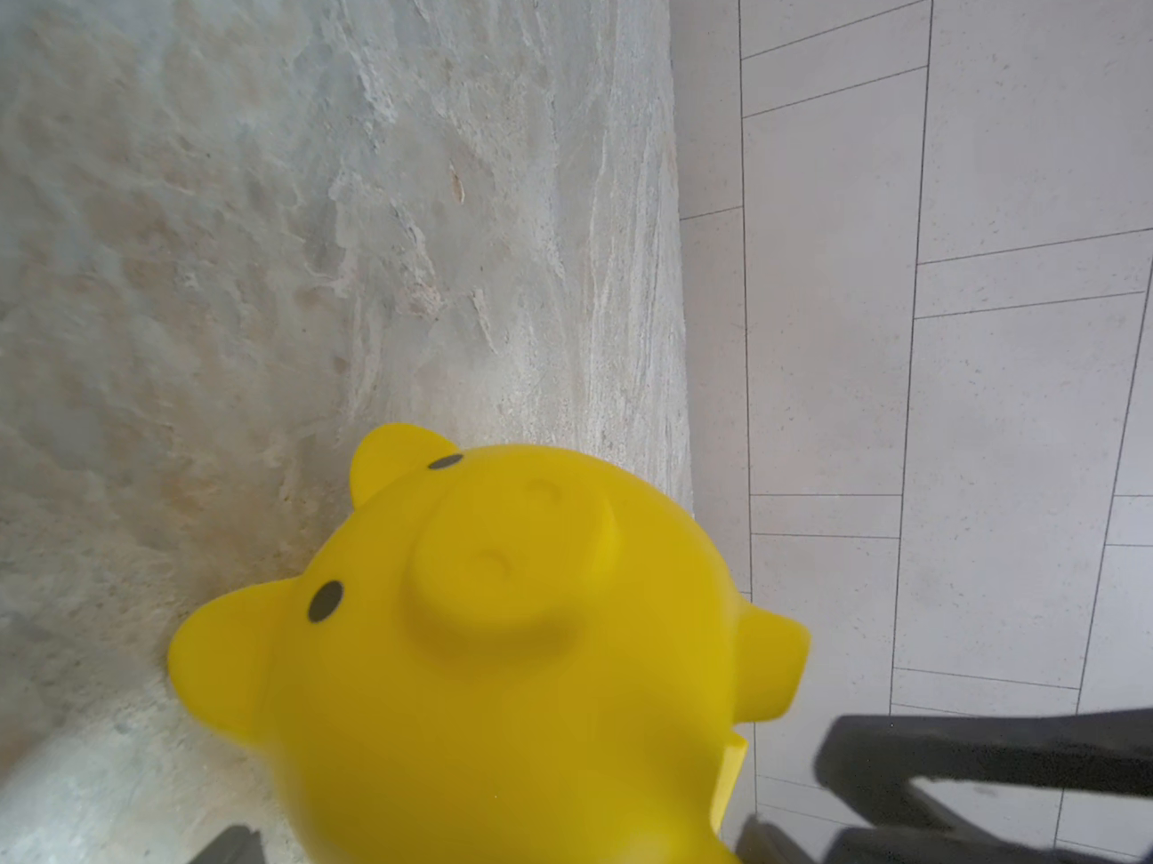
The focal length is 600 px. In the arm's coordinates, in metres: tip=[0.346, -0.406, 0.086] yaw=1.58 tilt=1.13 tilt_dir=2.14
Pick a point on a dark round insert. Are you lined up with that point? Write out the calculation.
Dark round insert: at (326, 602)
Spot straight below the gripper: (224, 763)
Gap right in the image ≈ -0.008 m, ignoring height (the point only appears right of the landing spot because of the viewpoint)
Gap up in the image ≈ 0.035 m
Image right, in the arm's axes = (cos(yaw), sin(yaw)) = (cos(1.58), sin(1.58)) = (-0.009, 1.000)
Image up, in the arm's axes = (-sin(yaw), cos(yaw)) = (-1.000, -0.009)
Move = gap right × image right + gap up × image up = -0.008 × (-0.009, 1.000) + 0.035 × (-1.000, -0.009) = (-0.035, -0.008) m
Target = tip + move = (0.346, -0.406) + (-0.035, -0.008) = (0.311, -0.414) m
Length of the move = √((-0.035)² + (-0.008)²) = 0.036 m
Lined up (within 0.02 m)? 0.036 ≥ 0.02, so no
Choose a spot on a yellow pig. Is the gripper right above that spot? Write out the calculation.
Yellow pig: at (491, 687)
Spot straight below the gripper: (224, 763)
Gap right in the image ≈ -0.011 m, ignoring height (the point only appears right of the landing spot because of the viewpoint)
Gap up in the image ≈ 0.026 m
Image right, in the arm's axes = (cos(yaw), sin(yaw)) = (cos(1.58), sin(1.58)) = (-0.009, 1.000)
Image up, in the arm's axes = (-sin(yaw), cos(yaw)) = (-1.000, -0.009)
Move = gap right × image right + gap up × image up = -0.011 × (-0.009, 1.000) + 0.026 × (-1.000, -0.009) = (-0.026, -0.011) m
Target = tip + move = (0.346, -0.406) + (-0.026, -0.011) = (0.320, -0.417) m
Length of the move = √((-0.026)² + (-0.011)²) = 0.028 m
Lined up (within 0.02 m)? 0.028 ≥ 0.02, so no
